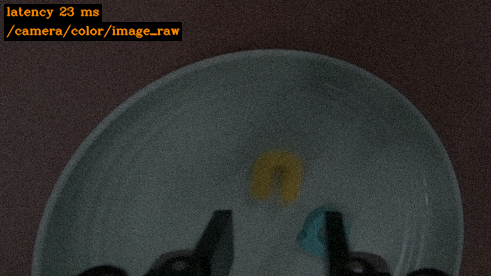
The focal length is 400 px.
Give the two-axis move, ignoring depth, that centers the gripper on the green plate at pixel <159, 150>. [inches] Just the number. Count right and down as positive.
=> (-2.3, -1.1)
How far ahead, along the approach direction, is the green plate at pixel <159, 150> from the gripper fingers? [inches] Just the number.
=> 1.1
